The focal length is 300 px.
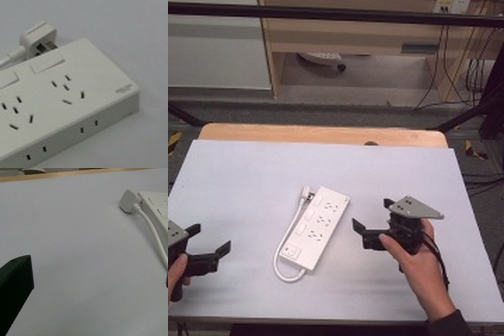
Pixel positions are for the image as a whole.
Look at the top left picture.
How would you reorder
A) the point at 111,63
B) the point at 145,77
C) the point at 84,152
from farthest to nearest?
the point at 145,77, the point at 111,63, the point at 84,152

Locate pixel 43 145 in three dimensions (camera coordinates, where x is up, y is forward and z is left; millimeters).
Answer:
(-43, 215, 29)

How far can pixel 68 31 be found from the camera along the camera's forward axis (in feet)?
1.13

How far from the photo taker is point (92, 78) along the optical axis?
0.817ft

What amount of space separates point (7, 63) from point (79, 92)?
3.37 inches

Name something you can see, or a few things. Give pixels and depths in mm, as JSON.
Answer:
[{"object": "strip", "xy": [31, 118], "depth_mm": 222}]

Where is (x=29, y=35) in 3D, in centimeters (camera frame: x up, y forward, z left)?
(4.7, 28.3, 5.2)

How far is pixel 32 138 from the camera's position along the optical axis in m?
0.21

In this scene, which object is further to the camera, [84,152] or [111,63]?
[111,63]

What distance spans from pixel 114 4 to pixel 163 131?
19.7 cm

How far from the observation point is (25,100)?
0.23 metres

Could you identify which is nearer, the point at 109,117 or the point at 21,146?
the point at 21,146

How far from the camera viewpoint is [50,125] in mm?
217

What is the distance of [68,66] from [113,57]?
2.43 inches

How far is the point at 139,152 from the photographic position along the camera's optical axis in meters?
0.23

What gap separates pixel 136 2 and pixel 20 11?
5.90 inches

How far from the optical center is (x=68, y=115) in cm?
22.3

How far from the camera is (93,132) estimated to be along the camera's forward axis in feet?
0.78
